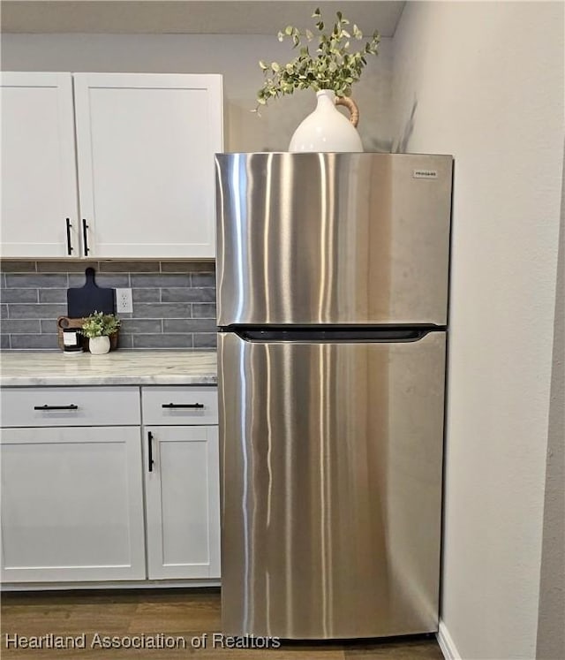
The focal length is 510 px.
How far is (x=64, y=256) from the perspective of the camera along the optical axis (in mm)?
2143

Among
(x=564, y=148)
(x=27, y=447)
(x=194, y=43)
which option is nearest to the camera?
(x=564, y=148)

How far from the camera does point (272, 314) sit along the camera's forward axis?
5.29ft

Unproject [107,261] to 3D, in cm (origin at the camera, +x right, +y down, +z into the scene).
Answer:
(-83, -33, 241)

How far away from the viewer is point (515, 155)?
119cm

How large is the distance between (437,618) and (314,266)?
128 cm

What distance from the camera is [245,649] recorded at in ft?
5.72

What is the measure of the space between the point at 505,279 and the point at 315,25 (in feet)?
5.33

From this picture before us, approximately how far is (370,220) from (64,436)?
1.35m

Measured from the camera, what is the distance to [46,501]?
6.31 ft

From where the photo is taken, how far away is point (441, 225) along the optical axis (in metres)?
1.62

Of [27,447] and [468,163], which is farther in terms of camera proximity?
[27,447]

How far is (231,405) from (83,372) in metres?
0.68

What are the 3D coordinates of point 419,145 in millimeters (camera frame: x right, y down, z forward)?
(531, -714, 1965)

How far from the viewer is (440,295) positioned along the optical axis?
1.63 m

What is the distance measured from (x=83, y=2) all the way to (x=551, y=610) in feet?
8.38

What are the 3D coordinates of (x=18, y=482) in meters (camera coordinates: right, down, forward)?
(-1.00, 0.57, 1.91)

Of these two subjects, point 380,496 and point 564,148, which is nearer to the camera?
point 564,148

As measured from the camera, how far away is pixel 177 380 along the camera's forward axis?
1.89 metres

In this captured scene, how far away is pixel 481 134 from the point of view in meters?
1.39

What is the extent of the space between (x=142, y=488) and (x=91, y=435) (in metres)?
0.28

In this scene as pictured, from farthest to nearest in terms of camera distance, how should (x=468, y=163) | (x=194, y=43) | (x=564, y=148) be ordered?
(x=194, y=43) > (x=468, y=163) > (x=564, y=148)

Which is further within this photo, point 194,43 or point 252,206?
point 194,43
